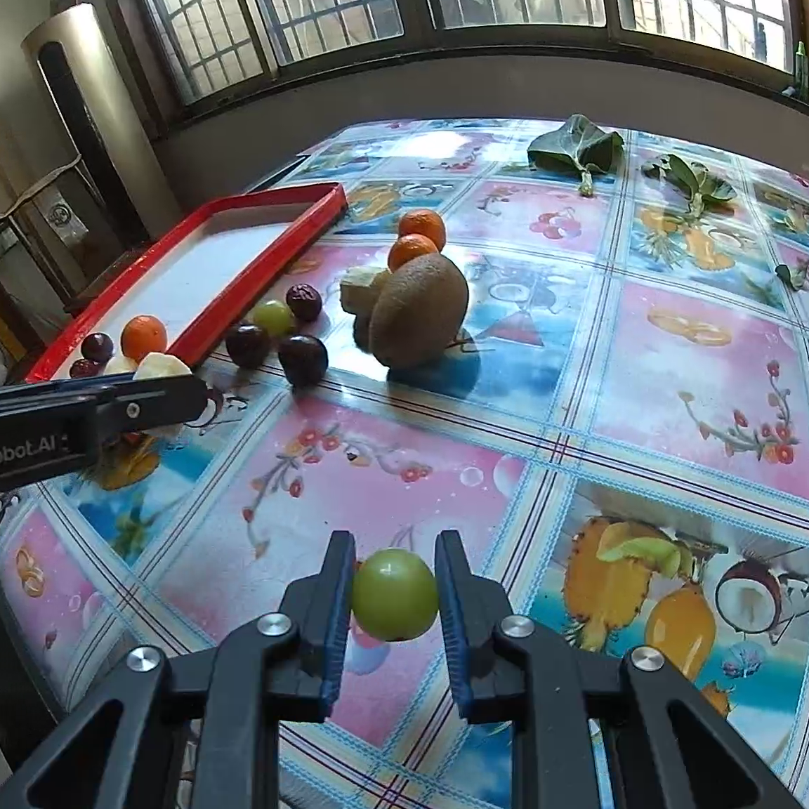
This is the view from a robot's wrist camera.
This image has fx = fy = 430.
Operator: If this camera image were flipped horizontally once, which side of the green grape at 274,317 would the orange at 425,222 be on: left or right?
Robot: left
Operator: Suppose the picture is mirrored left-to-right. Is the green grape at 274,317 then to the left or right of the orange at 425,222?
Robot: right
